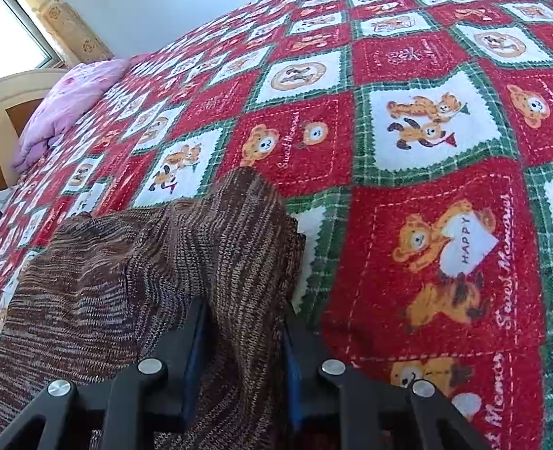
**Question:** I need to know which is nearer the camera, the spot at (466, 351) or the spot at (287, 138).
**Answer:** the spot at (466, 351)

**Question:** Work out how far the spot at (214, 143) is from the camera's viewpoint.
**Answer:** 22.7 cm

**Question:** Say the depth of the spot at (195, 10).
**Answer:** 156.1 cm

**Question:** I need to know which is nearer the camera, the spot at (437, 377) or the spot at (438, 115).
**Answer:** the spot at (437, 377)

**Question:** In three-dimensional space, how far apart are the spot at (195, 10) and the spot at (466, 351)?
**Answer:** 214.1 cm

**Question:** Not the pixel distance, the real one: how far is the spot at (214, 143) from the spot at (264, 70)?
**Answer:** 10.9 cm

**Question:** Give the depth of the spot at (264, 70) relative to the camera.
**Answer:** 27.4 cm

